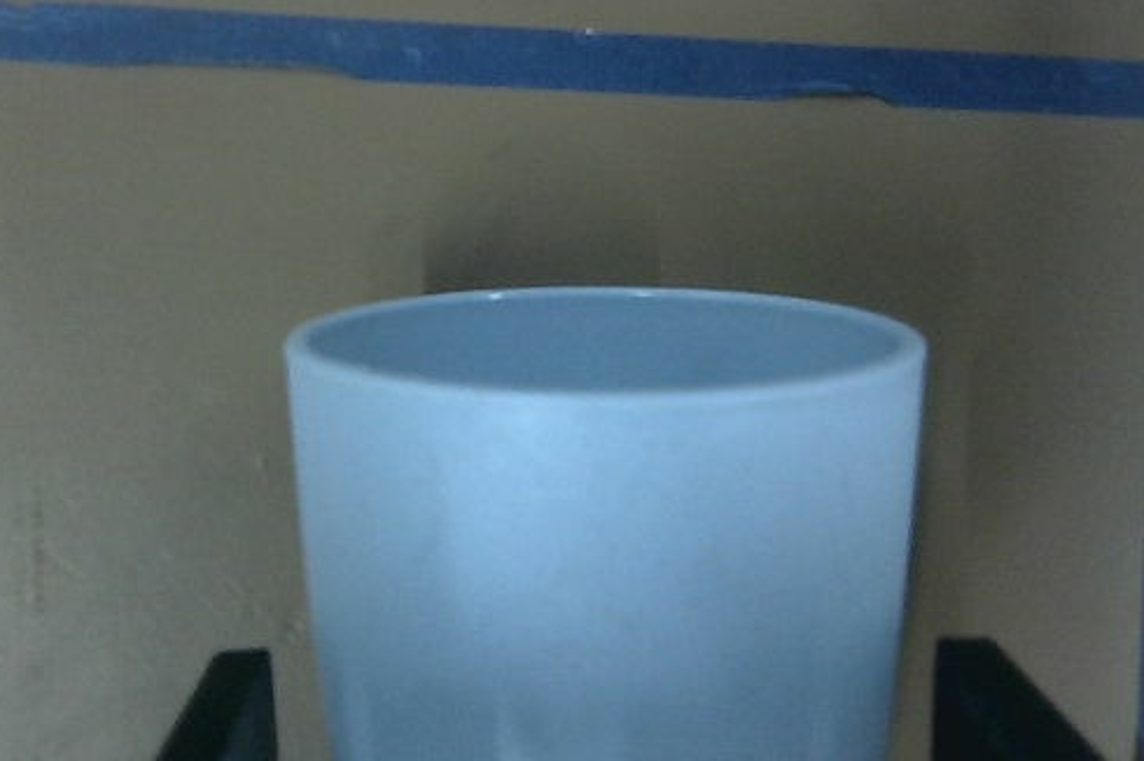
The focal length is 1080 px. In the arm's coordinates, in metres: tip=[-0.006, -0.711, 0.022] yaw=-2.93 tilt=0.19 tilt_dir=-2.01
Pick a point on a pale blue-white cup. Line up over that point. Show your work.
Pale blue-white cup: at (608, 514)
Where the gripper would land: (597, 669)
Gap right in the picture ≈ -0.008 m
Gap up in the picture ≈ 0.032 m
Picture right, in the arm's axes = (cos(yaw), sin(yaw)) = (cos(-2.93), sin(-2.93)) = (-0.978, -0.210)
Picture up, in the arm's axes = (-sin(yaw), cos(yaw)) = (0.210, -0.978)
Move = gap right × picture right + gap up × picture up = -0.008 × (-0.978, -0.210) + 0.032 × (0.210, -0.978) = (0.015, -0.030) m
Target = tip + move = (-0.006, -0.711) + (0.015, -0.030) = (0.009, -0.741) m
Distance to move = √(0.015² + (-0.030)²) = 0.034 m
Lined up to begin with (within 0.02 m)? 0.034 ≥ 0.02, so no
